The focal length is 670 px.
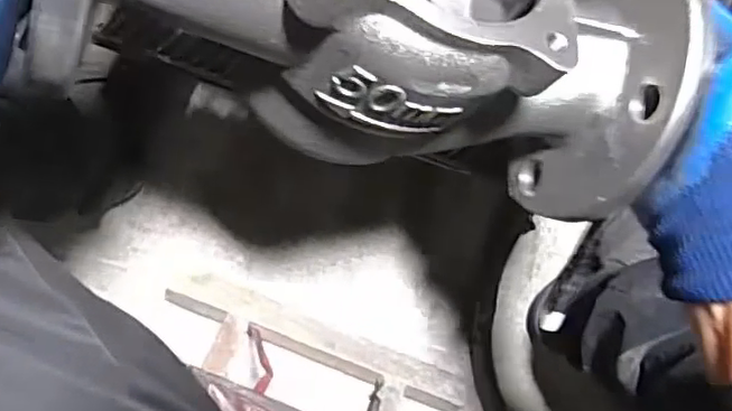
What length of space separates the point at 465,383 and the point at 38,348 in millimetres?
487

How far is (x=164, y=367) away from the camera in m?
0.405

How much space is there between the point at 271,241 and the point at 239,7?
1.493ft

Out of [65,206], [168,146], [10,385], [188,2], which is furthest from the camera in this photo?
[168,146]

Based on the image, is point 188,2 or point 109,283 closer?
point 188,2

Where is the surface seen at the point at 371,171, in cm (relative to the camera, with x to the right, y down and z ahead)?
(0.7, -3.6, 67.7)

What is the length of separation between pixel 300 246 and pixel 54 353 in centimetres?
37.9

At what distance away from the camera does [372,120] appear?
284mm

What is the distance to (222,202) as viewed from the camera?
0.680 meters

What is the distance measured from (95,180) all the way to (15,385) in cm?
28.4

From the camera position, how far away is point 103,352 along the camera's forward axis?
349 millimetres

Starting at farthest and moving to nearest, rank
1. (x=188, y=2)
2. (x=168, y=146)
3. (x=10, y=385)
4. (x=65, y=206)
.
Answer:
(x=168, y=146), (x=65, y=206), (x=10, y=385), (x=188, y=2)

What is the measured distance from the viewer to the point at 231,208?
68.2 centimetres

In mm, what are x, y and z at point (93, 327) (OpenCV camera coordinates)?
(-136, 60, 354)

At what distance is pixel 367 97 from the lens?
10.62 inches

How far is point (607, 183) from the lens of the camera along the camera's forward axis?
0.329m

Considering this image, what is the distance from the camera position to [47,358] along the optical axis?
32.1 cm

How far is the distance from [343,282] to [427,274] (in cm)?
8.8

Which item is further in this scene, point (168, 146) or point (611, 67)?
point (168, 146)

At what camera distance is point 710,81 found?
11.27 inches

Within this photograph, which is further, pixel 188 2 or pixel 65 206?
pixel 65 206

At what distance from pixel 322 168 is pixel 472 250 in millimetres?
179

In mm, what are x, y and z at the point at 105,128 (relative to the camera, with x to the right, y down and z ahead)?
(-213, -66, 559)
